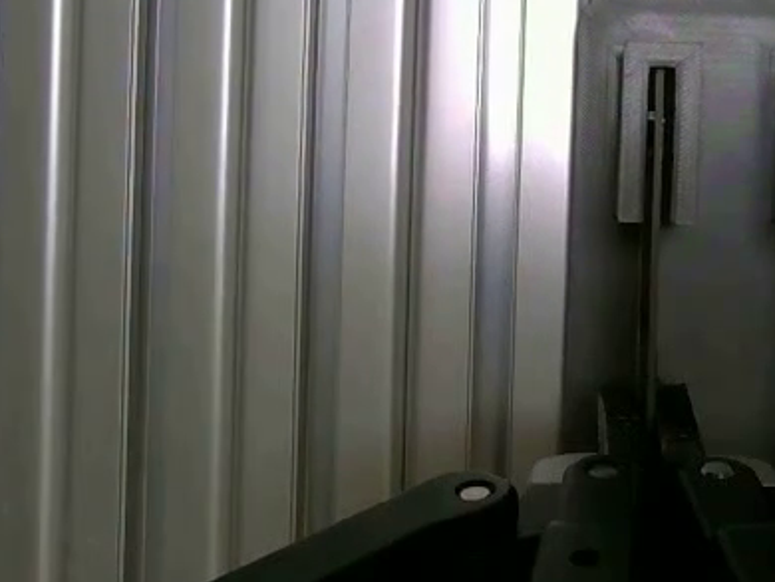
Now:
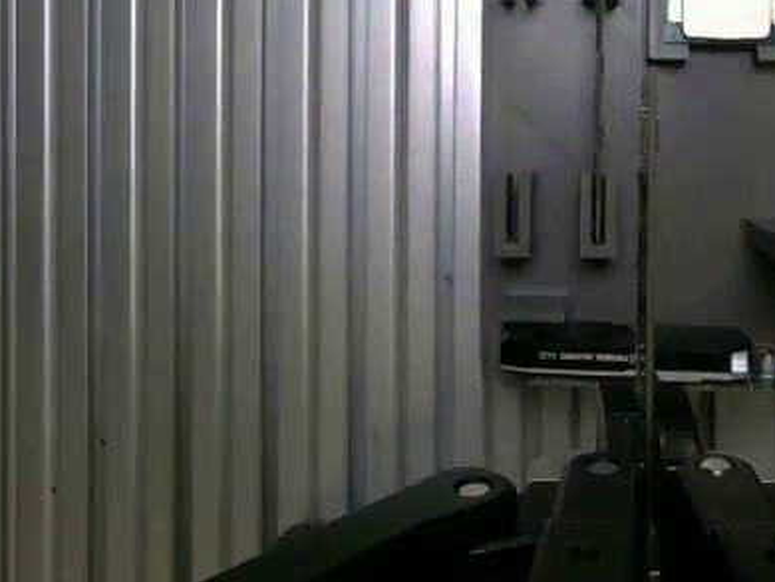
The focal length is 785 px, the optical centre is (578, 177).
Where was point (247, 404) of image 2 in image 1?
out of view
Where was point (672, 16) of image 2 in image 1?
out of view
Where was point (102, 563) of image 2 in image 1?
out of view
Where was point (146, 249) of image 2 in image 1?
out of view
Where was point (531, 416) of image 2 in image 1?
out of view
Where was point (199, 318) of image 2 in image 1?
out of view
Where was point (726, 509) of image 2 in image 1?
on the gripper
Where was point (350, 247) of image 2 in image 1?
out of view
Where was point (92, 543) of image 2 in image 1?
out of view
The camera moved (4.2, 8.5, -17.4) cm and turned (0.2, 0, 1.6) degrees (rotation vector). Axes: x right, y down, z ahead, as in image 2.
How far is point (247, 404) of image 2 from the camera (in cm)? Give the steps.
In image 1: out of view, so can't triangulate
Depth: about 35.4 cm
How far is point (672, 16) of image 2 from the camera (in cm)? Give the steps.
In image 1: out of view, so can't triangulate
Depth: about 33.3 cm
